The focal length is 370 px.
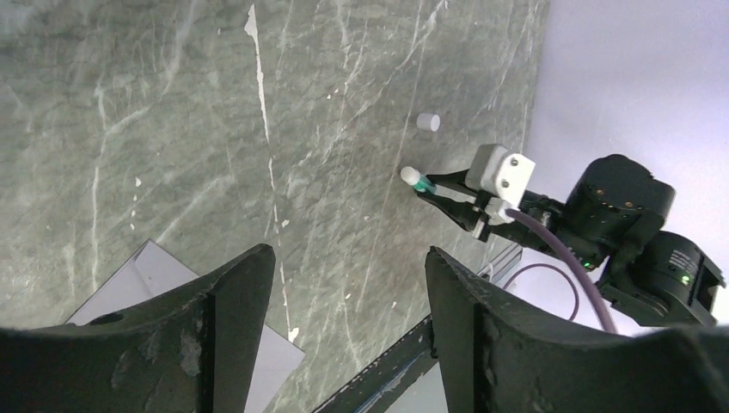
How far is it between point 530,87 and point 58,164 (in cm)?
70.6

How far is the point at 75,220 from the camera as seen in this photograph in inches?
8.70

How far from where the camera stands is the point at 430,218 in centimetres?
53.2

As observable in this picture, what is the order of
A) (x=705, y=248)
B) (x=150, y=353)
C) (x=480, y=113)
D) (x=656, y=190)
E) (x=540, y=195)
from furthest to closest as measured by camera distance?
(x=705, y=248) > (x=480, y=113) > (x=540, y=195) > (x=656, y=190) > (x=150, y=353)

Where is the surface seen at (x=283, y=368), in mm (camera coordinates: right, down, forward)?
(-84, 167, 386)

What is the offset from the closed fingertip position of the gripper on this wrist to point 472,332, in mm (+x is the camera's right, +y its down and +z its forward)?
(31, 11, -63)

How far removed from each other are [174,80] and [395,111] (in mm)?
238

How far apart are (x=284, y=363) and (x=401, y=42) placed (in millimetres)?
360

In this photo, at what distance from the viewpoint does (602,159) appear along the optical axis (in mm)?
315

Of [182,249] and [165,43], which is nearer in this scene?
[165,43]

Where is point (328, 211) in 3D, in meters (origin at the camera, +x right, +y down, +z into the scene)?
(-0.035, 0.002, 0.377)

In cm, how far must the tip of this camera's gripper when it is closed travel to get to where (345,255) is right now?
26.9

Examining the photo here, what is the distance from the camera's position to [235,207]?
29.9cm

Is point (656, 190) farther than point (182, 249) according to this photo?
Yes

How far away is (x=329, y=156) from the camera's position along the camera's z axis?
1.180 ft

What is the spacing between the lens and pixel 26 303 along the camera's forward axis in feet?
0.702

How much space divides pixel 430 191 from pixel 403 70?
14.9 cm

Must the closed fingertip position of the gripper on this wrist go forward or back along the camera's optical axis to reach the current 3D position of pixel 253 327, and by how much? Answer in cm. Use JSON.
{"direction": "back", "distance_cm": 2.6}

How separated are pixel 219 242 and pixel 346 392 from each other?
30.7 cm

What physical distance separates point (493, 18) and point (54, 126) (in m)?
0.522

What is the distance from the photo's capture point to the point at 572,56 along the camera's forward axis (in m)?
0.699

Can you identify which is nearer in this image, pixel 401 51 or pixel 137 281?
pixel 137 281

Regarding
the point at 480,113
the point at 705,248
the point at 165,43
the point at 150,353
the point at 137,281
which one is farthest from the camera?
the point at 705,248

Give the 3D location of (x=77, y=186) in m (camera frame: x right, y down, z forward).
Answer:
(-0.169, -0.013, 0.217)

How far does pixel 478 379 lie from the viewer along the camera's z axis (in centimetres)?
8.2

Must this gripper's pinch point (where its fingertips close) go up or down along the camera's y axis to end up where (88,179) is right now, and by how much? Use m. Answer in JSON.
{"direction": "up", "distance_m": 0.035}

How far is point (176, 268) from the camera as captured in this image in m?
0.274
